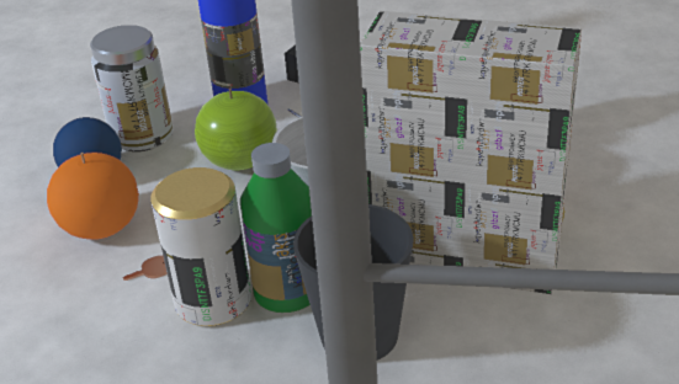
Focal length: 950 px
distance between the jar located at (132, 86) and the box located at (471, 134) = 39.3 cm.
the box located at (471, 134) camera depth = 72.8 cm.
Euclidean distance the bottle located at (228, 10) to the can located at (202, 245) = 32.8 cm.
